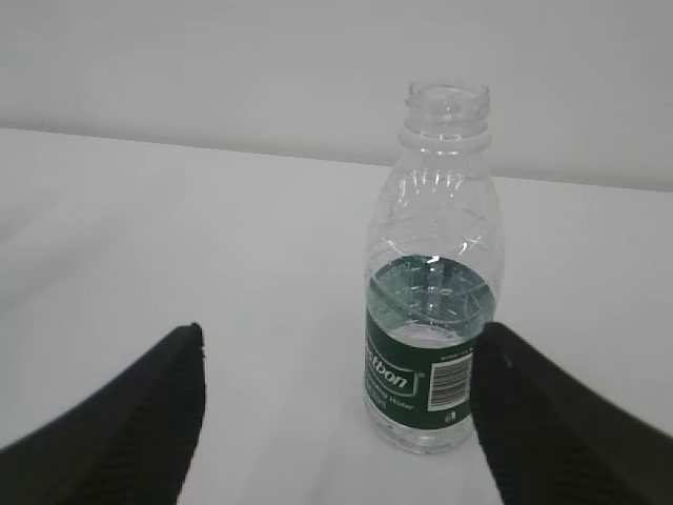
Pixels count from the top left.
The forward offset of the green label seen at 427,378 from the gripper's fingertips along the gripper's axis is 7 cm.
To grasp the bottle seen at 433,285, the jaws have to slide right.
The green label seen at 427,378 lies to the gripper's right.
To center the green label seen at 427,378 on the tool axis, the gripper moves 4 cm to the right and 7 cm down.
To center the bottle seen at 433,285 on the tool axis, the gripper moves 4 cm to the right and 3 cm down.
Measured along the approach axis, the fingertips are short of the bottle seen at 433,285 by 7 cm.
